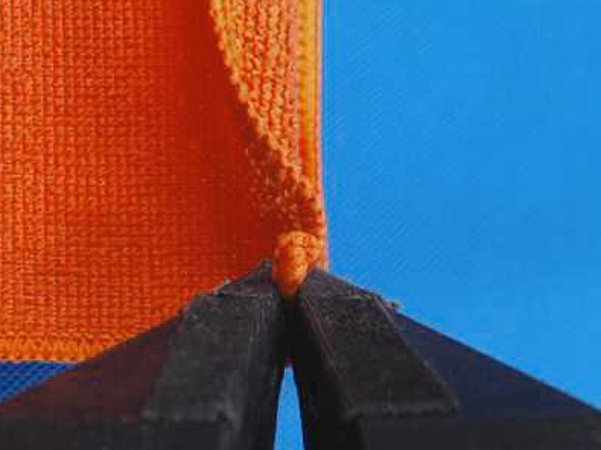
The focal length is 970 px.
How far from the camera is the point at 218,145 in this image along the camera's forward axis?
186 mm

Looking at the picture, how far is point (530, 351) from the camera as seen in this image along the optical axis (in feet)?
0.771

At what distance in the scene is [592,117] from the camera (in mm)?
247

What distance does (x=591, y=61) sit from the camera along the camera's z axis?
24.9cm

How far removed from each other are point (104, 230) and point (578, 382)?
0.124 m

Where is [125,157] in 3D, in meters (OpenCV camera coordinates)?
(-0.034, -0.013, 0.190)

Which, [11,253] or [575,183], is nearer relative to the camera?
[11,253]

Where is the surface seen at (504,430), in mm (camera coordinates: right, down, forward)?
(16, 16, 76)

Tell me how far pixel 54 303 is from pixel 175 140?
0.040m

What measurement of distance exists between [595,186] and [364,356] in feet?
0.531

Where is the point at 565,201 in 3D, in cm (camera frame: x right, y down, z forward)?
(6.5, -0.6, 24.2)

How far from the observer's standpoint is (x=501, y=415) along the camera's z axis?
0.256 ft

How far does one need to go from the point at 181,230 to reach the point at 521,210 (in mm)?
91

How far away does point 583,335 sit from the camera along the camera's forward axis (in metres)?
0.241

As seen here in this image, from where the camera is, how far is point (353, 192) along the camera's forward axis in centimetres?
22.2

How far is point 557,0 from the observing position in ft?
0.809

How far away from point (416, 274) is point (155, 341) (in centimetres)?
13.0

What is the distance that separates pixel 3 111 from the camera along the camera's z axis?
0.189 metres
